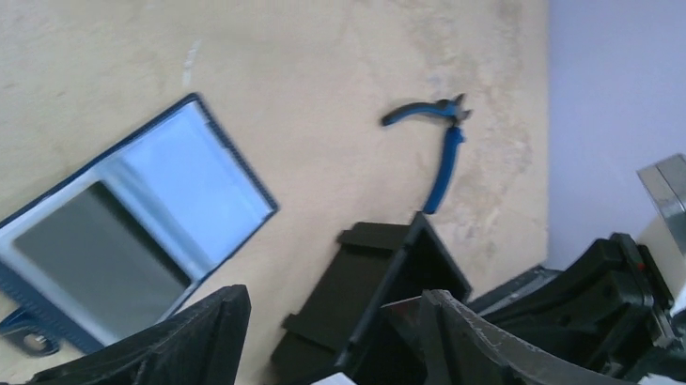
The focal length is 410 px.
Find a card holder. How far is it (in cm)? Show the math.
Location: (130, 236)
Edges: (24, 308), (243, 163)
Size in the image = √((243 − 24)² + (308 − 163)²) = 263 px
True size ≈ 15.3 cm
Distance from the camera = focal length × true size ÷ size in the image = 410 × 15.3 ÷ 263 = 23.9 cm
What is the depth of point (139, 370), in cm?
7.5
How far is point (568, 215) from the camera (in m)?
0.748
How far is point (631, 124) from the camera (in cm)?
65.6
